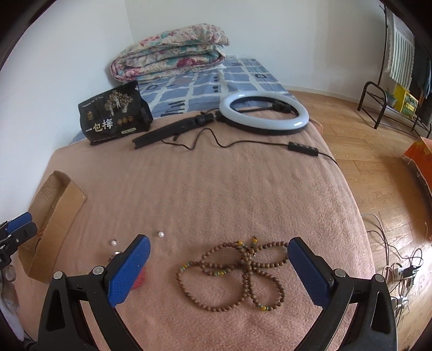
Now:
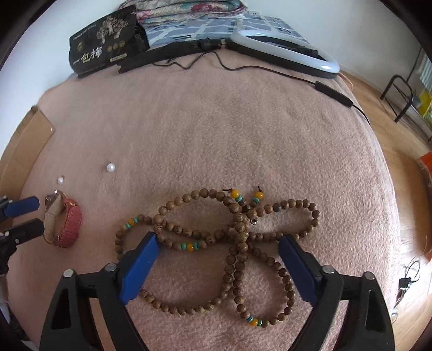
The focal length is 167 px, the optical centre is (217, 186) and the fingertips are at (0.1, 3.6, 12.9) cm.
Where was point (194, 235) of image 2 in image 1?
[223, 266]
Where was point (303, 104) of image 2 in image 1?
[279, 170]
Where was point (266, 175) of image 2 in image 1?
[258, 228]
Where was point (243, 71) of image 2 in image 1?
[234, 147]
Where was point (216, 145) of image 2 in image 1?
[227, 215]
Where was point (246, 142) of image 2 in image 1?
[244, 210]
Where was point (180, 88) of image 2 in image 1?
[193, 170]
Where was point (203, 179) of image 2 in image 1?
[223, 236]
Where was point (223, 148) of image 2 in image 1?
[231, 216]
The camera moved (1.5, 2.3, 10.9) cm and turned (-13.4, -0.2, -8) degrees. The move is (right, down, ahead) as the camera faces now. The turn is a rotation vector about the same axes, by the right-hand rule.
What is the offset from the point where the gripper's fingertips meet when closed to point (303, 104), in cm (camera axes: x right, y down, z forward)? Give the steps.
Match in image 1: (279, 170)
Lens distortion: too large to triangulate
Depth ≈ 17.5 cm
Right of the camera ≈ 11.2 cm
Down from the camera ≈ -10.5 cm
Offset = (right, down, depth) - fingertips = (11.2, -10.5, 17.5) - (0.1, 3.6, 12.9) = (11.1, -14.1, 4.6) cm
If I closed now, would that point be between the fingertips? no
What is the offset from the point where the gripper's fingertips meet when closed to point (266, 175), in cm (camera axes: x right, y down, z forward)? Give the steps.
Match in image 1: (258, 228)
Lens distortion: too large to triangulate
Depth ≈ 13.5 cm
Right of the camera = (x - centre x) × depth / focal length = (266 - 217) × 13.5 / 167 = 4.0 cm
Down from the camera = (y - centre y) × depth / focal length = (175 - 186) × 13.5 / 167 = -0.9 cm
Offset = (right, down, depth) - fingertips = (4.0, -0.9, 13.5) - (0.1, 3.6, 12.9) = (3.9, -4.5, 0.6) cm
If I closed now, would that point be between the fingertips? no
